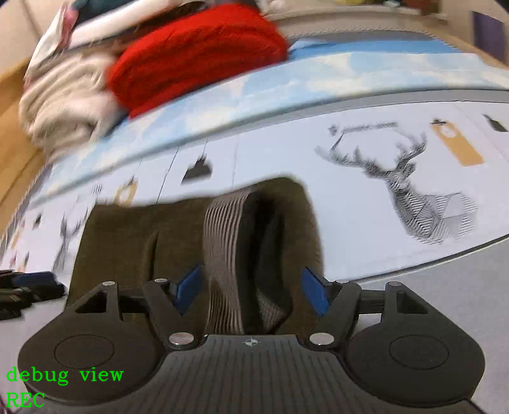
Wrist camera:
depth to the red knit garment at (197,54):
54.1 cm
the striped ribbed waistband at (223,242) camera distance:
18.0 cm
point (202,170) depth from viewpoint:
39.0 cm
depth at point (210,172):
38.0 cm
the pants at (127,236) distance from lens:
25.2 cm
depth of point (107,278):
23.3 cm
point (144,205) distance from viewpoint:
26.3 cm
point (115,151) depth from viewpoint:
57.7 cm
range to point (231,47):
52.9 cm
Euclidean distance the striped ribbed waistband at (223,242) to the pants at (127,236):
14.5 cm
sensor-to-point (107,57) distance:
58.1 cm
